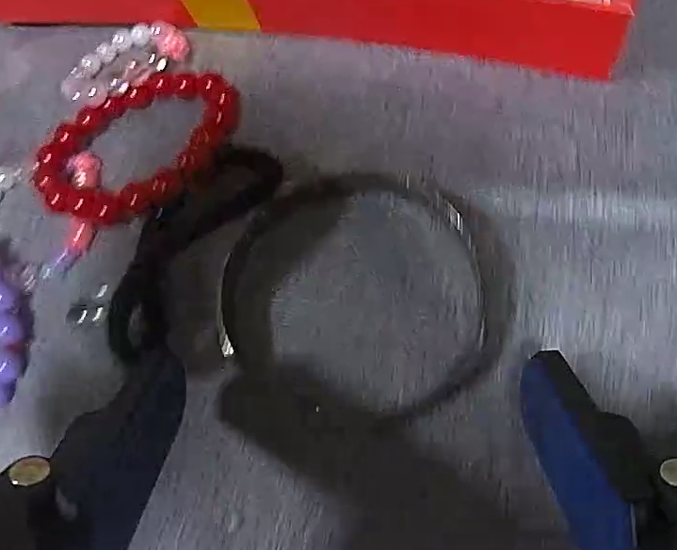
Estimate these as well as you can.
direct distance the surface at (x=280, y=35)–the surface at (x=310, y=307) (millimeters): 95
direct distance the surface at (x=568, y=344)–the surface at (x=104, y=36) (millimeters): 193
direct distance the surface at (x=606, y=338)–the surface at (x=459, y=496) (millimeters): 49
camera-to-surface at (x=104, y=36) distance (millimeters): 196
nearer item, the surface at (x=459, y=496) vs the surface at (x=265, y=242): surface at (x=459, y=496)
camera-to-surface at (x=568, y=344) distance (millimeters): 125
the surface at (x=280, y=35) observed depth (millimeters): 178
